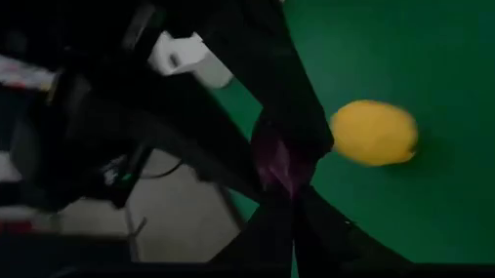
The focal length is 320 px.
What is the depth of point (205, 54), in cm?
40.1
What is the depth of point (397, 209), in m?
0.248
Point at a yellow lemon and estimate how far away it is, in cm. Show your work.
Pixel: (373, 133)
Endpoints: (374, 100), (374, 166)
Size in the image = 166 - 100 = 66 px
Real size ≈ 4.9 cm
Depth = focal length × real size / size in the image = 320 × 4.9 / 66 = 23.8 cm
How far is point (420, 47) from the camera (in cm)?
26.1
